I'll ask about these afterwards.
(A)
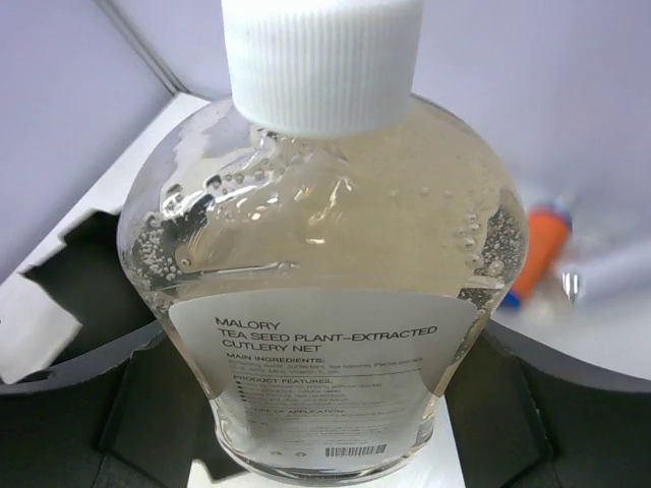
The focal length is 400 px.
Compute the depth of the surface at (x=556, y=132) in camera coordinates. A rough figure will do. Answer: It's roughly 0.47 m from the lens.
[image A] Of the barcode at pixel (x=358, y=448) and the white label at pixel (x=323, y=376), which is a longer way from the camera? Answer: I think the barcode.
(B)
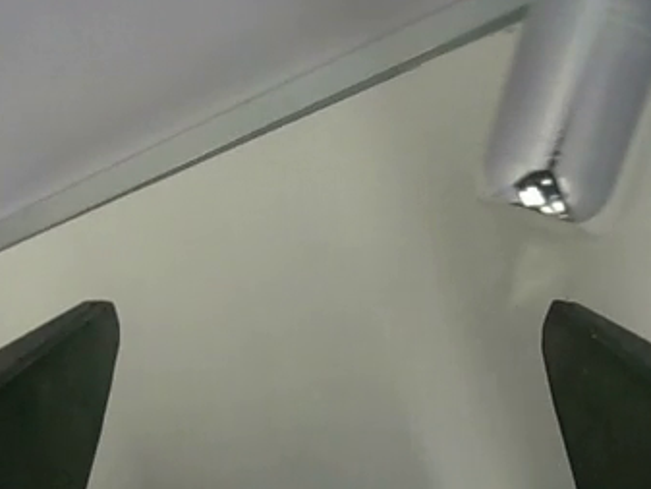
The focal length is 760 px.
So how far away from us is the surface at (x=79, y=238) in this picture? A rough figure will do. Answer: 0.52 m, roughly.
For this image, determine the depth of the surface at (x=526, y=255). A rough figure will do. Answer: The depth is 0.42 m.
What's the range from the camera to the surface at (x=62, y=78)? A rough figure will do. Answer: I'd say 0.41 m.
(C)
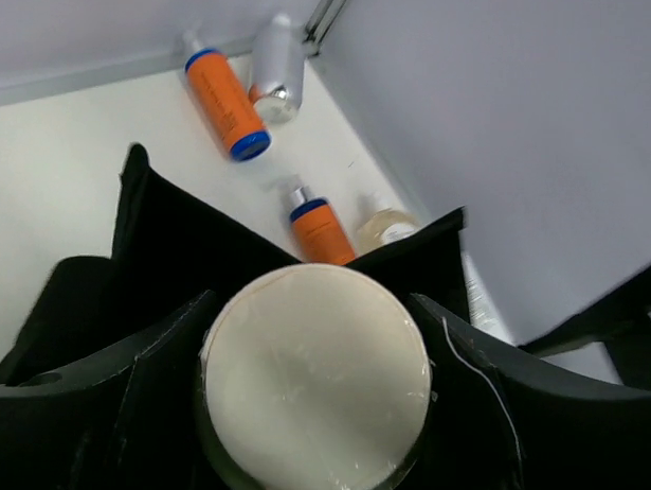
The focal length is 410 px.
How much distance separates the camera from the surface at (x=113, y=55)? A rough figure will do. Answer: Roughly 0.50 m from the viewpoint.
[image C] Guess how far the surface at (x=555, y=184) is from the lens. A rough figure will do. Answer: 0.58 m from the camera.
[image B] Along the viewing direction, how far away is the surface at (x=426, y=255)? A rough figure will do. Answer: About 0.44 m from the camera.
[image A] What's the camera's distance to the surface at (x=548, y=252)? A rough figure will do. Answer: That's 0.49 m.
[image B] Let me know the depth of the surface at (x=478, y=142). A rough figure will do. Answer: Somewhere near 0.44 m.
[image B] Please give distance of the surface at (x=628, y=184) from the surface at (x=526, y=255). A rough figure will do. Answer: Around 0.07 m, point to point.
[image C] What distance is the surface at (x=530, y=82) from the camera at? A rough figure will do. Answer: Around 0.54 m.
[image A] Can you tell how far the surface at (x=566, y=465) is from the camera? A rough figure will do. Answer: Looks like 0.07 m.
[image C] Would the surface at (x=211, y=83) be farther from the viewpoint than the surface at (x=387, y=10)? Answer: Nope
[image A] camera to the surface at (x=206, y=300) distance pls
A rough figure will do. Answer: About 0.08 m from the camera.
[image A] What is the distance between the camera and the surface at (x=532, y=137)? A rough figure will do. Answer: That's 0.50 m.
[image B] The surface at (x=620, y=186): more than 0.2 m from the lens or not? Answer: Yep
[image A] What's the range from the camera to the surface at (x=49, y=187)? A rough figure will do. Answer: Roughly 0.90 m from the viewpoint.
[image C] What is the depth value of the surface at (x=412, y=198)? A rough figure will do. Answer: It's 0.69 m away.
